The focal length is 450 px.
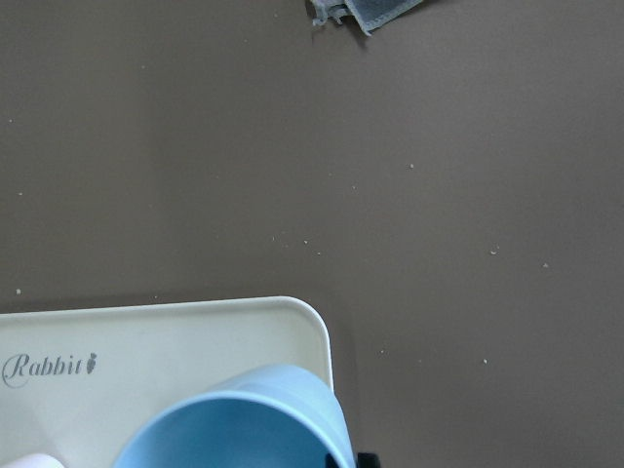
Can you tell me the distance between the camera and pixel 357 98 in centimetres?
33.6

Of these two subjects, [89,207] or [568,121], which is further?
[89,207]

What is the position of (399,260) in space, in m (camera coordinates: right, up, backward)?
(0.063, -0.021, -0.330)

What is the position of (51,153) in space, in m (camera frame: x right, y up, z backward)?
(-0.216, 0.065, -0.372)

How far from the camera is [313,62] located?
0.34 metres

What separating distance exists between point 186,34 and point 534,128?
0.27 meters

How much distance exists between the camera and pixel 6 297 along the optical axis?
376mm

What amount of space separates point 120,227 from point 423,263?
0.24 meters

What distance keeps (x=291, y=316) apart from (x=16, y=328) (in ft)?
0.76

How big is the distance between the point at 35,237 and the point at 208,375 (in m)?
0.18

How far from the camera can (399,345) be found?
1.081 ft

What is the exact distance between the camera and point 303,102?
1.121ft

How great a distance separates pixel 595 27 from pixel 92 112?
0.38 metres

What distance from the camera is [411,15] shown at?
1.084 ft

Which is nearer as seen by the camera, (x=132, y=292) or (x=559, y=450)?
(x=559, y=450)

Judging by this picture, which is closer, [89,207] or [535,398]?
[535,398]

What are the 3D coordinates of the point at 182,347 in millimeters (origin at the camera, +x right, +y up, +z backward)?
(-102, -90, -352)

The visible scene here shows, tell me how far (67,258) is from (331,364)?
230mm

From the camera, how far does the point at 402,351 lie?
32.9cm

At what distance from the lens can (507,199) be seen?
0.32 metres

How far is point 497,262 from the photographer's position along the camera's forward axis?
0.32 m
